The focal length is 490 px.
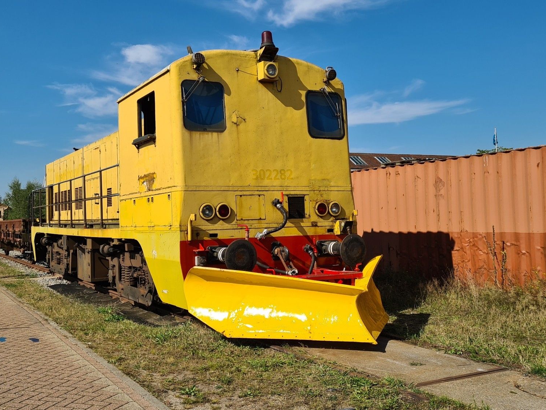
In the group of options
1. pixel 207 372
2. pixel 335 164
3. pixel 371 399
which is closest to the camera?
pixel 371 399

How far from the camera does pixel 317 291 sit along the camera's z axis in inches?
214

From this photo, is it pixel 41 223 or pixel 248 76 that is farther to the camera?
pixel 41 223

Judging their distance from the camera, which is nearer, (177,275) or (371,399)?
(371,399)

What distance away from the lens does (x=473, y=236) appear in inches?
358

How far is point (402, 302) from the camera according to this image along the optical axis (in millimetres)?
8459

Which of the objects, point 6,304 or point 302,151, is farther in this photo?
point 6,304

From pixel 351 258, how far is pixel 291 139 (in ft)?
5.93

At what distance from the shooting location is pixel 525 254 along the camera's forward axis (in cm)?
819

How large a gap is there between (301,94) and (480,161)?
4.02 m

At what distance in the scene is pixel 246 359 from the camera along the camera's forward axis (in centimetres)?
515

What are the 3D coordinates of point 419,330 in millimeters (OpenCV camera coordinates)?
(1915, 1641, 6529)

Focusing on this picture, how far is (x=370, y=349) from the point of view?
571cm

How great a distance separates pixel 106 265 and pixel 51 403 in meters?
5.93

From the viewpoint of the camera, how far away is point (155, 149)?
6.59m

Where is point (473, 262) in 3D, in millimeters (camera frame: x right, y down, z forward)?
(3617, 1043, 9053)

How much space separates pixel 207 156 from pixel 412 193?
18.8 ft

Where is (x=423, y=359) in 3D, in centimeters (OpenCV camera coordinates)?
(161, 165, 533)

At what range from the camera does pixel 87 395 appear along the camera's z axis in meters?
4.07

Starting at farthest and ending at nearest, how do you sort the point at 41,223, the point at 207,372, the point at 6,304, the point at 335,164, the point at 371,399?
1. the point at 41,223
2. the point at 6,304
3. the point at 335,164
4. the point at 207,372
5. the point at 371,399

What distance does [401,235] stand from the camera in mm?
10691

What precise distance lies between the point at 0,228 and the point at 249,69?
20.8 metres

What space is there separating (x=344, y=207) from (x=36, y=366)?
4445mm
